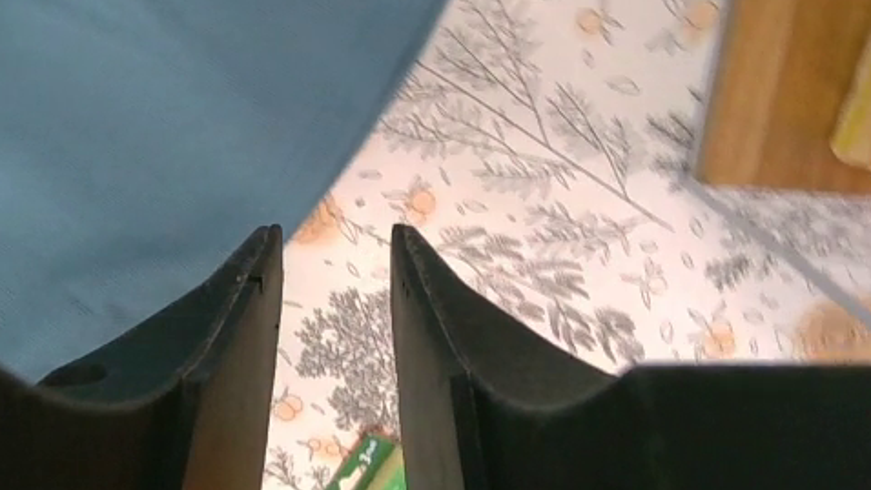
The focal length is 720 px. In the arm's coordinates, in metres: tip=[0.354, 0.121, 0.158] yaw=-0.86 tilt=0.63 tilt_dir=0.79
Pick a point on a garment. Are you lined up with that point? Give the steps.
Garment: pixel (31, 117)
Spot straight below the gripper: (359, 108)
Offset right in the image ≈ -0.136 m
Offset up in the image ≈ -0.006 m
Image right, in the arm's axes = (cos(yaw), sin(yaw)) = (cos(-0.86), sin(-0.86)) = (0.652, -0.758)
Image up, in the arm's axes = (-sin(yaw), cos(yaw)) = (0.758, 0.652)
Move = offset right × image right + offset up × image up = -0.136 × (0.652, -0.758) + (-0.006) × (0.758, 0.652) = (-0.093, 0.099) m
Target = tip + move = (0.354, 0.121) + (-0.093, 0.099) = (0.261, 0.220) m
Length of the move = √((-0.093)² + 0.099²) = 0.136 m
Lined up (within 0.02 m)? 0.136 ≥ 0.02, so no
